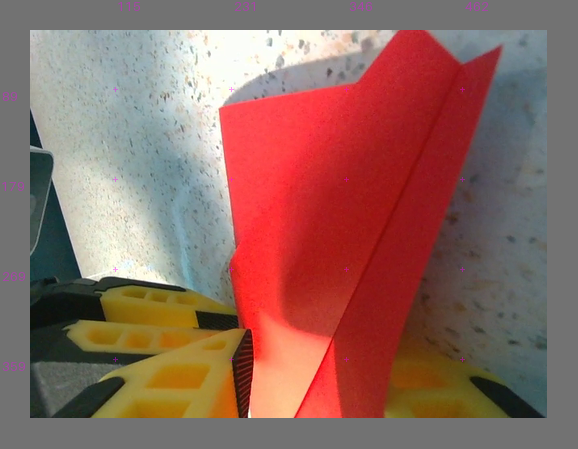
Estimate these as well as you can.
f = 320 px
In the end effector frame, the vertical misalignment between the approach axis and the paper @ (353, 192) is 5 cm up.
